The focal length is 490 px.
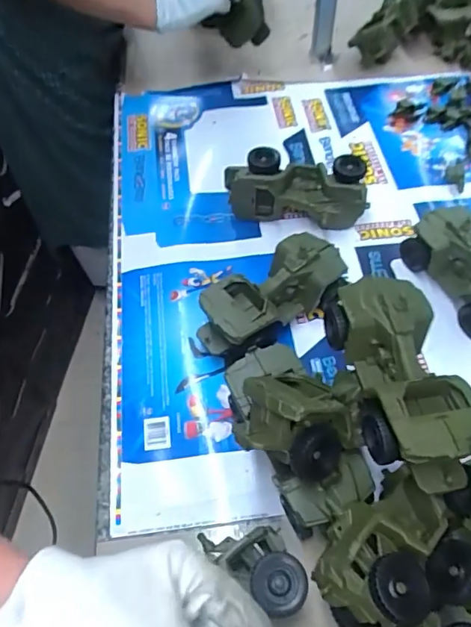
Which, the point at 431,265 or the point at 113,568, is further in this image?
the point at 431,265

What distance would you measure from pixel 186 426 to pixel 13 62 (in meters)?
0.685

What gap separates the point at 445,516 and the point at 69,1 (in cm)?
78.0

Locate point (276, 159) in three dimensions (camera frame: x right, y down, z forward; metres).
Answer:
(0.053, -0.202, 0.640)

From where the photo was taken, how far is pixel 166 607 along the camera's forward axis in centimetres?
26.5

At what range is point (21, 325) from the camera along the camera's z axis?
3.500 ft

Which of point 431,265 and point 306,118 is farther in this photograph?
point 306,118

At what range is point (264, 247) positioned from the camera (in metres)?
0.663

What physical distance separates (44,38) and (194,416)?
2.051 ft

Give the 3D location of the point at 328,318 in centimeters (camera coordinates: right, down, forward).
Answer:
(9.1, 0.5, 47.9)

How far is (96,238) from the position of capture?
3.920 ft

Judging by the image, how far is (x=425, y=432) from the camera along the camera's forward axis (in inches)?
14.41

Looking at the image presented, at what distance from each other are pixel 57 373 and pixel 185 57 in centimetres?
83.7

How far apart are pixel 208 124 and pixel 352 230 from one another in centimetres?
30.9

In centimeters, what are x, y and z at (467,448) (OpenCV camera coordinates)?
(16.9, 9.8, 35.6)

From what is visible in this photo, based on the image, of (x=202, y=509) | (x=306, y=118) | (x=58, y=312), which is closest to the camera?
(x=202, y=509)

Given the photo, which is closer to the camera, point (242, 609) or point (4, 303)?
point (242, 609)

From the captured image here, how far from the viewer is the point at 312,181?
65.4 cm

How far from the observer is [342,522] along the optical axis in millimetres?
397

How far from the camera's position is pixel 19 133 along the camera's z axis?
0.961 m

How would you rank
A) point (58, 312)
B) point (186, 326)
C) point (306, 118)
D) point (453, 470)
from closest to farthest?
point (453, 470) → point (186, 326) → point (306, 118) → point (58, 312)

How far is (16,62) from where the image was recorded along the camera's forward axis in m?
0.808

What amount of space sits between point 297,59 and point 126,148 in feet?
1.228
